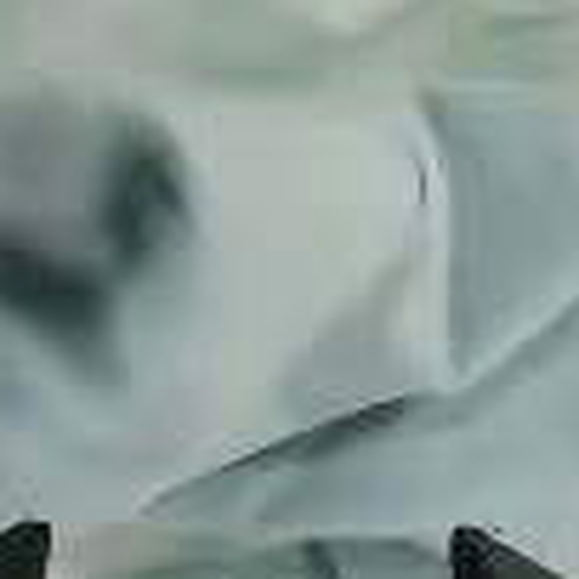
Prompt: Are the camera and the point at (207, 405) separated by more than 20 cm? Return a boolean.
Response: True

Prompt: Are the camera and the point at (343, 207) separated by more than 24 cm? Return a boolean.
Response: True

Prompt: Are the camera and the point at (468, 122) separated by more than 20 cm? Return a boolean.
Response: True

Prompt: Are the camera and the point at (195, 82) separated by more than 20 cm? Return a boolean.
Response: True

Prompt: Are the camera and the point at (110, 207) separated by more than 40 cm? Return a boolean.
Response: False

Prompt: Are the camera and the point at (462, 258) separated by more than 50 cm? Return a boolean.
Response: False

